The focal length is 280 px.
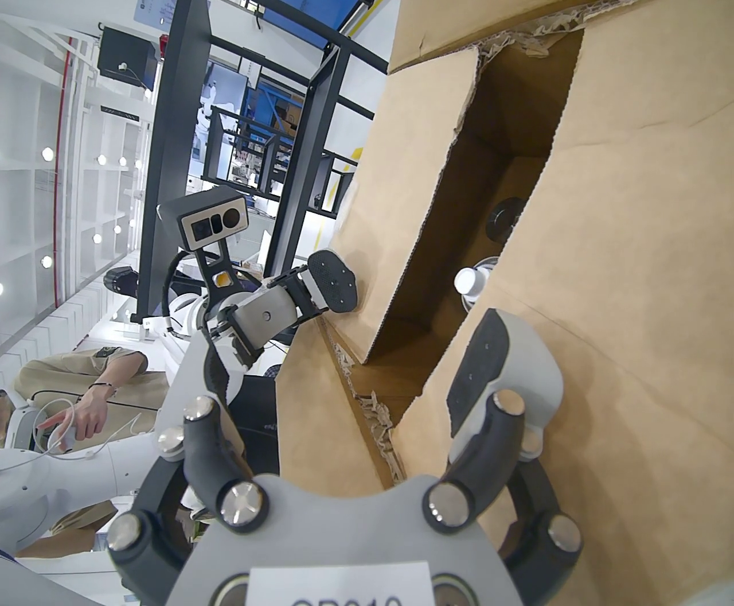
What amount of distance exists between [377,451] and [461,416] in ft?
0.347

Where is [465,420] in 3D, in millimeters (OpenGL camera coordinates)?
(30, -33, -78)

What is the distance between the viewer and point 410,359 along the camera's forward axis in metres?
0.271

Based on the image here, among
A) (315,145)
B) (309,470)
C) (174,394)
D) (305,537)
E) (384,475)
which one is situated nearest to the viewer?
(305,537)

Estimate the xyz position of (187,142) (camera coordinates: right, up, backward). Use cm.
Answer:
(-46.3, 44.2, -72.0)

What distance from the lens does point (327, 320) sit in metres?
0.293

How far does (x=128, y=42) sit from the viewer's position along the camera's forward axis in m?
2.276

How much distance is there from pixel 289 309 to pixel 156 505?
0.199 metres

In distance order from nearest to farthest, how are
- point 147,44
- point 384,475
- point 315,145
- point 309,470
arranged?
point 384,475 → point 309,470 → point 315,145 → point 147,44

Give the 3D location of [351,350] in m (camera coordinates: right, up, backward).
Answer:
(-0.006, -0.042, -0.253)

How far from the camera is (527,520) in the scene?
6.8 centimetres

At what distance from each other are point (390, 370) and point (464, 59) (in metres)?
0.226

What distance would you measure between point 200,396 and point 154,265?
2.373 ft

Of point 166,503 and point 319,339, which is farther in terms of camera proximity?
point 319,339

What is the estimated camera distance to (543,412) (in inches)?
2.92

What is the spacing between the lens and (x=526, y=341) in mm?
79

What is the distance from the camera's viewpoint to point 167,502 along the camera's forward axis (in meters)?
0.068

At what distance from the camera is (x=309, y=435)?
0.227m

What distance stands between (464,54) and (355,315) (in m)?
0.201

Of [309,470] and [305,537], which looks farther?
[309,470]

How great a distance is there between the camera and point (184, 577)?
5.5 centimetres

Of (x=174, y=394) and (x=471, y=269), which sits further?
(x=471, y=269)

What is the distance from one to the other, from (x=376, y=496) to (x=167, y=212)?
24.9 centimetres
